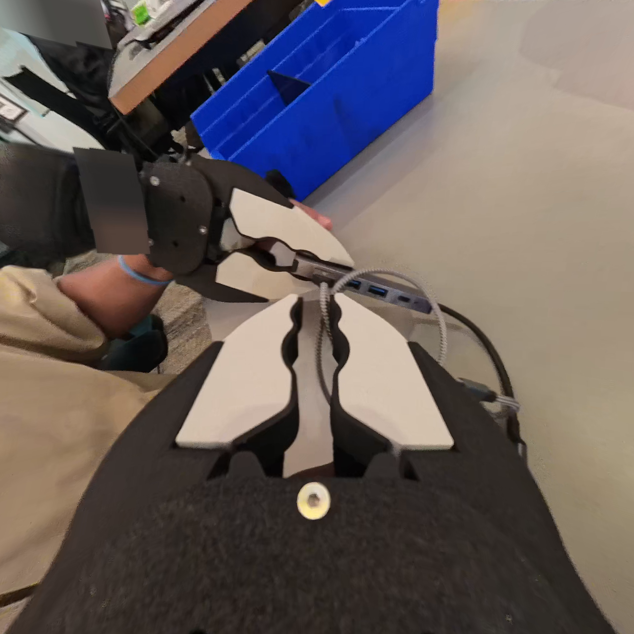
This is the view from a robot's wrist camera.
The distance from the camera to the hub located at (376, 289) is 179 mm.
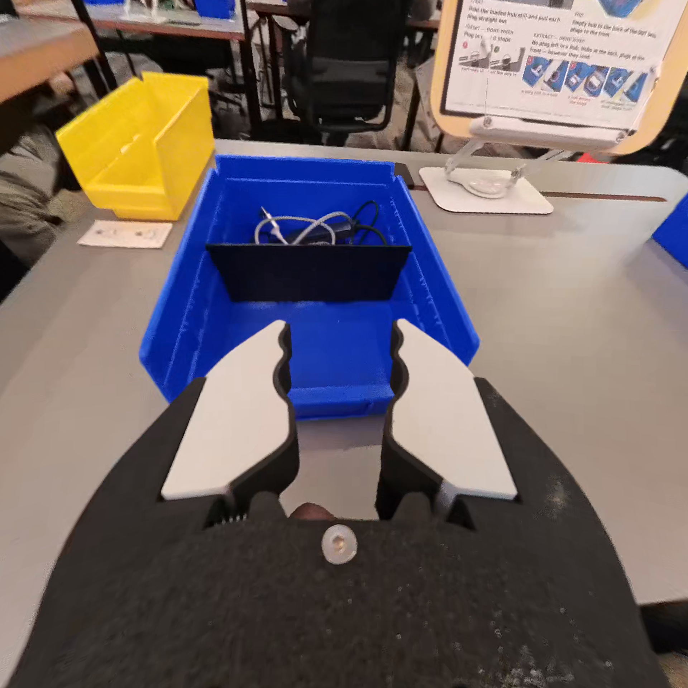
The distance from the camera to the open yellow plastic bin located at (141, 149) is 460 mm.
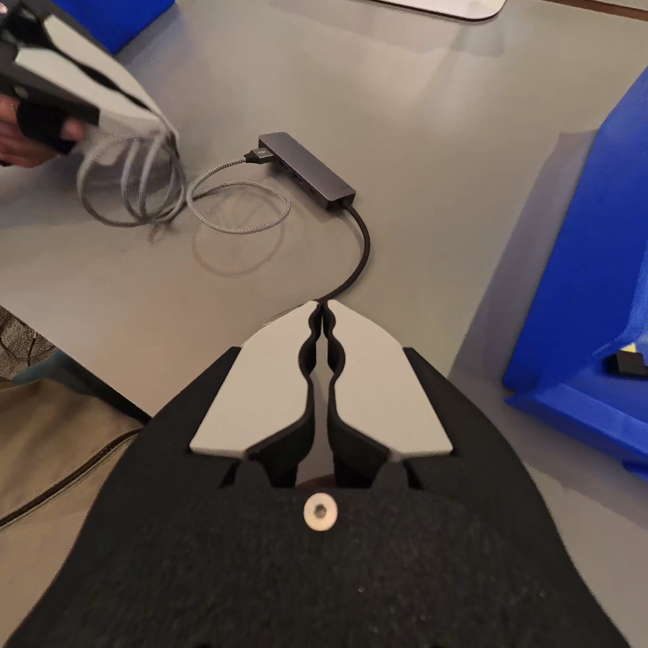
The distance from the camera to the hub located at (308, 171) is 230 mm.
